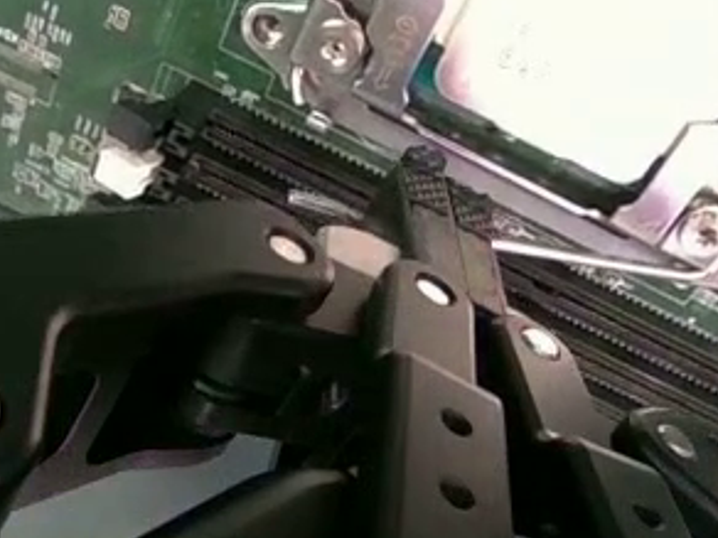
Operator: Pick the farther one: the surface at x=303, y=259 or the surface at x=468, y=141. Use a full sentence.
Robot: Of the two, the surface at x=303, y=259 and the surface at x=468, y=141, the farther is the surface at x=468, y=141.
Operator: Check the photo: how much farther is the surface at x=313, y=170 than the surface at x=87, y=450? Use a full sentence.
Robot: With the surface at x=87, y=450 set to zero depth, the surface at x=313, y=170 sits at 7.7 cm.
Operator: Work out how far the cpu at pixel x=613, y=1 is from the camera's viewpoint. Use a full sentence.
Robot: The distance from the camera to the cpu at pixel x=613, y=1 comes out to 14.6 cm.
Operator: From where the camera stands, is the surface at x=704, y=227 or the surface at x=320, y=291 closer? Use a full sentence.
Robot: Checking the surface at x=704, y=227 against the surface at x=320, y=291, the one with less depth is the surface at x=320, y=291.
Operator: please estimate depth for the surface at x=510, y=377
Use a full sentence.
Robot: The camera sees the surface at x=510, y=377 at a depth of 11.6 cm.
Operator: I need the actual distance from the surface at x=510, y=377 to the cpu at pixel x=613, y=1, not the on-screen one. Use a full sentence.
Robot: The straight-line distance between the surface at x=510, y=377 and the cpu at pixel x=613, y=1 is 6.4 cm.
